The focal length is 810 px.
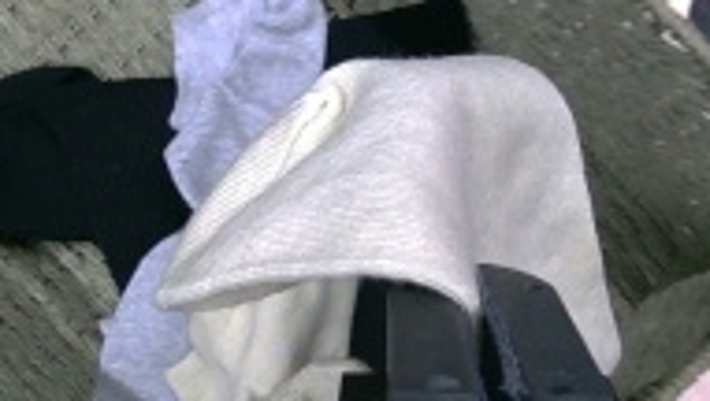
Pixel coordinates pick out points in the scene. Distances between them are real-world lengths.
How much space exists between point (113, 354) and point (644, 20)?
9.01 inches

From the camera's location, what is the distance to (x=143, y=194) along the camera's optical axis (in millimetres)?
344

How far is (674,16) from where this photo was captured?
0.250 metres

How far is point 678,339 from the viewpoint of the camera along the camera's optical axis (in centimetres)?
25.9

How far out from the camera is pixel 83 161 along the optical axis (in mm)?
345

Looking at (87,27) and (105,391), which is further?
(87,27)

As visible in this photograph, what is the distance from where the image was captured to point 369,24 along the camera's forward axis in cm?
35.9

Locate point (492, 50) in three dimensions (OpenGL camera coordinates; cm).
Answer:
(6.2, 6.6, -36.7)

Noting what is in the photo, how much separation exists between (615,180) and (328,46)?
13.9 cm

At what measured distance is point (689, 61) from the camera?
0.253m

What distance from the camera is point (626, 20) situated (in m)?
0.267

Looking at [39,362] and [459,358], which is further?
[39,362]

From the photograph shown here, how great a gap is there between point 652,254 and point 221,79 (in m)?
0.199

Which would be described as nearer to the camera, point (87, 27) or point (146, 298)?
point (146, 298)

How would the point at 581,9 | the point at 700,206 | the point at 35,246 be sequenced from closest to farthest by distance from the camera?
1. the point at 581,9
2. the point at 700,206
3. the point at 35,246

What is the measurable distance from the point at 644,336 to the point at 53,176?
0.810ft

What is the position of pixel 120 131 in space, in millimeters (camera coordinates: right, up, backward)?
(-98, 28, -347)

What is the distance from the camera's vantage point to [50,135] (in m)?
0.350

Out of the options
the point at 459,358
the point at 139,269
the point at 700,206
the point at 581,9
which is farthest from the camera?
the point at 139,269

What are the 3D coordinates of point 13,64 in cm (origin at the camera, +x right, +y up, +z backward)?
(-15.1, 5.9, -37.1)

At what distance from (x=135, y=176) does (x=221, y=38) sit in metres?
0.067

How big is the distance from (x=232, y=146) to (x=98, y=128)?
0.062 m

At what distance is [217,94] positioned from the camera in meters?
0.330
